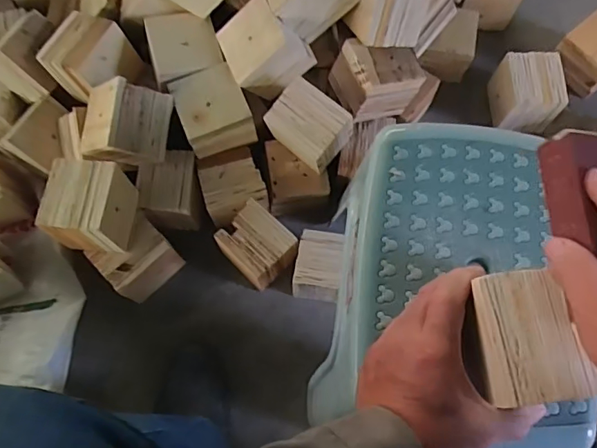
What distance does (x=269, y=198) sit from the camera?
0.751m

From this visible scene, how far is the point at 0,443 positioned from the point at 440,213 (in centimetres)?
38.8

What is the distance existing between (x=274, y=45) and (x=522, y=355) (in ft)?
1.652

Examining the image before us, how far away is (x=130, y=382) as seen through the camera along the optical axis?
2.412 ft

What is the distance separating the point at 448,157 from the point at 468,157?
19 millimetres

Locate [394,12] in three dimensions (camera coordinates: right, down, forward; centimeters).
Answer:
(12.8, -28.0, 67.0)

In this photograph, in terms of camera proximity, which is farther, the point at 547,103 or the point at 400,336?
the point at 547,103

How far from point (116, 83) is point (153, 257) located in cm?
23.8

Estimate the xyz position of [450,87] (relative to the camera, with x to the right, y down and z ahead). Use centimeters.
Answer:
(26.8, -24.1, 89.2)

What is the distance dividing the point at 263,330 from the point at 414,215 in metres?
0.364

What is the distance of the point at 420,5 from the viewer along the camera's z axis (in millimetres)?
675

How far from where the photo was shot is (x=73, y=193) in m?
0.646

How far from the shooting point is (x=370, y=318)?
0.453 m

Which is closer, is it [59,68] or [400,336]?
[400,336]

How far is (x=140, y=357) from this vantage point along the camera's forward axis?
29.87 inches

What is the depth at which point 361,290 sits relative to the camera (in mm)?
466

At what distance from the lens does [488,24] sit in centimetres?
90.5

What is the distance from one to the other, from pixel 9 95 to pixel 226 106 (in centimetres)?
39.8

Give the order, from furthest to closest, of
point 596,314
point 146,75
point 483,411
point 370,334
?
point 146,75 > point 370,334 > point 483,411 > point 596,314

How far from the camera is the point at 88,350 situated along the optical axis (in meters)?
0.725

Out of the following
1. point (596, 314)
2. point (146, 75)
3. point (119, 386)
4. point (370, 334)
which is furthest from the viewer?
point (146, 75)

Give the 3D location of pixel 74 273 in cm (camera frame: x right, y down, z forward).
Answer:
(-34.1, 7.5, 77.2)
